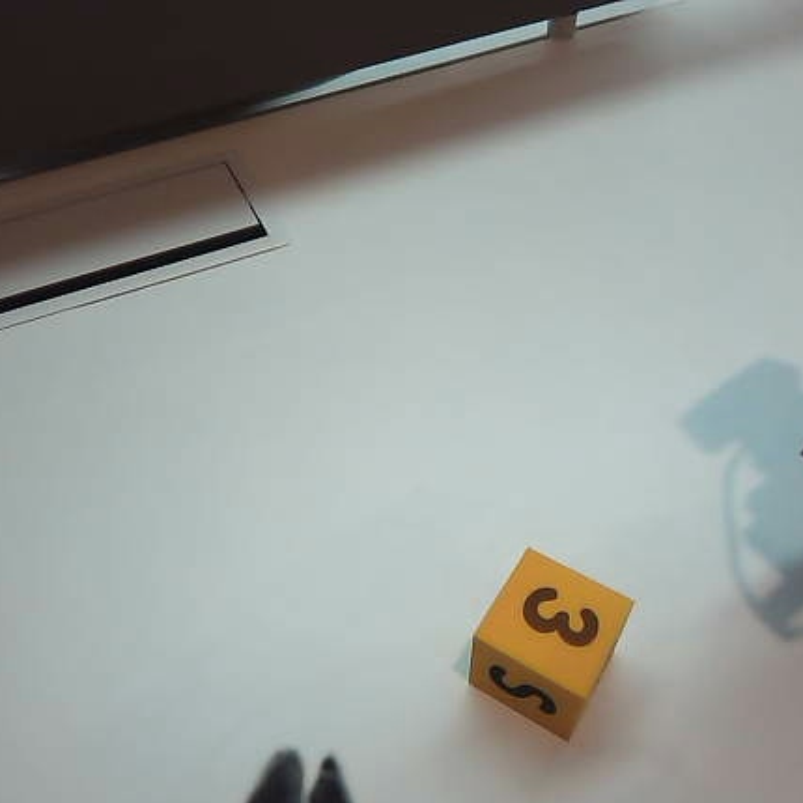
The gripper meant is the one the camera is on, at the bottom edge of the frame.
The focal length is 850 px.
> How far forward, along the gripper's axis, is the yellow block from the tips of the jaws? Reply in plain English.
Estimated 207mm.
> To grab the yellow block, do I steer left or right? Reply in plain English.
That's right.
